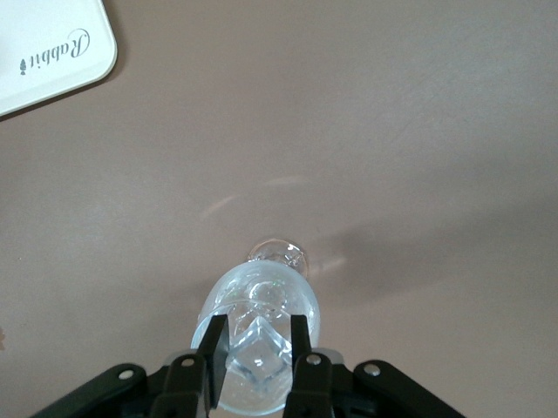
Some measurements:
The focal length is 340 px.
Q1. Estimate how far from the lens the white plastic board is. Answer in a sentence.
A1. From the viewpoint of this photo, the white plastic board is 36.4 centimeters away.

